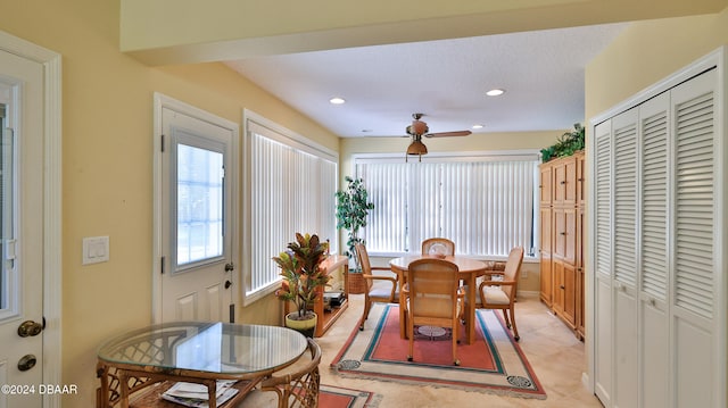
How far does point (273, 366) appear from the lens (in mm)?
1538

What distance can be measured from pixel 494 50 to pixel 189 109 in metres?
2.16

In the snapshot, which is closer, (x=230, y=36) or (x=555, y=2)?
(x=555, y=2)

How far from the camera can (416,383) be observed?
277cm

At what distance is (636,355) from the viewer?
201 cm

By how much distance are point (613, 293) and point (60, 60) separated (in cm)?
329

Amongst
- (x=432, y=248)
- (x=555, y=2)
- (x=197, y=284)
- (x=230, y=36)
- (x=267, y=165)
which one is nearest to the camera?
(x=555, y=2)

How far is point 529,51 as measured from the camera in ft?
8.21

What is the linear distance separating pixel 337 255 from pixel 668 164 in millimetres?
4583

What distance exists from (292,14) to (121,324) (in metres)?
1.84

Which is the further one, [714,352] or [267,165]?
[267,165]

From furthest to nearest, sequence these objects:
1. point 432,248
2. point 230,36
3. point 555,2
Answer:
point 432,248
point 230,36
point 555,2

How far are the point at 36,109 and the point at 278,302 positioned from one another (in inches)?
106

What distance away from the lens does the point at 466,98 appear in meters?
3.59

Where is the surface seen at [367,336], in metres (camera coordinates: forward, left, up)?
(3.71, -0.04, -1.41)

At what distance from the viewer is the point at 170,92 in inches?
87.7

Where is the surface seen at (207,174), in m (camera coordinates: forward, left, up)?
(2.60, 1.16, 0.22)

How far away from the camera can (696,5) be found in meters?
1.36

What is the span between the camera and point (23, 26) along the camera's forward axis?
4.63 feet

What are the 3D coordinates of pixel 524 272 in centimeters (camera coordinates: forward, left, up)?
(530, -244, -104)

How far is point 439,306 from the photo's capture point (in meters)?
3.13

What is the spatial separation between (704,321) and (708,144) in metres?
0.75

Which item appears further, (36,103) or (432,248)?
(432,248)
